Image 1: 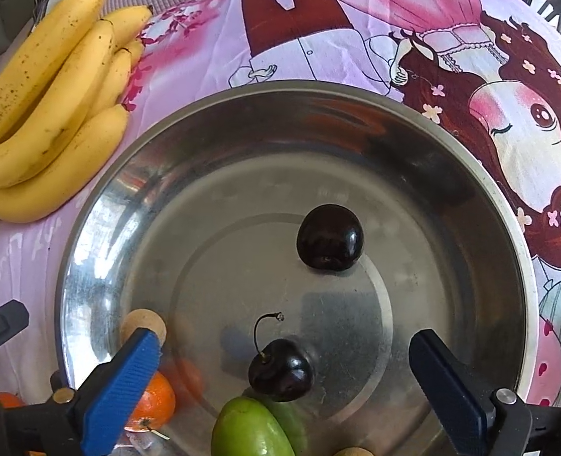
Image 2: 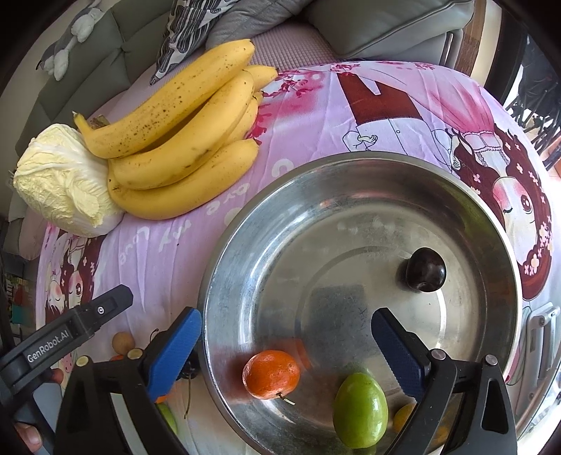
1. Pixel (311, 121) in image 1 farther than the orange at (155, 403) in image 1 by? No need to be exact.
3 cm
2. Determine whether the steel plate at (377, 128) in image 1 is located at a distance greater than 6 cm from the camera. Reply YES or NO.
YES
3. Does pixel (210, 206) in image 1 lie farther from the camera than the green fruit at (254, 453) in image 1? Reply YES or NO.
YES
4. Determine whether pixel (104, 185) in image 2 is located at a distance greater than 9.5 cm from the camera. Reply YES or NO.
YES
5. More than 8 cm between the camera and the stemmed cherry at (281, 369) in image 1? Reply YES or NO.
YES
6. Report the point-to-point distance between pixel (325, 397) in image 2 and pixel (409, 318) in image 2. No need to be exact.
8 cm
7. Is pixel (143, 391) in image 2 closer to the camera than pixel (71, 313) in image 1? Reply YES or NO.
YES
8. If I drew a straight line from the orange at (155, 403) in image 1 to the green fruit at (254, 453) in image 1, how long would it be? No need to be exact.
5 cm
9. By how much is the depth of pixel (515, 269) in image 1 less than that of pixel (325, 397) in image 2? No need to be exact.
3 cm
